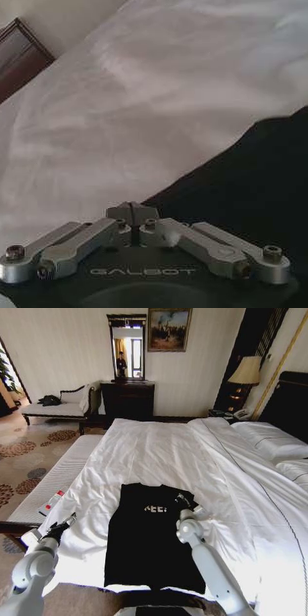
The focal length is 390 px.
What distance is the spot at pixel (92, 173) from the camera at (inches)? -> 17.7 inches
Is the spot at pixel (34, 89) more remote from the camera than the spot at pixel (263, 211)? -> Yes
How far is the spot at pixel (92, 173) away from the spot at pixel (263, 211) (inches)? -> 9.5 inches
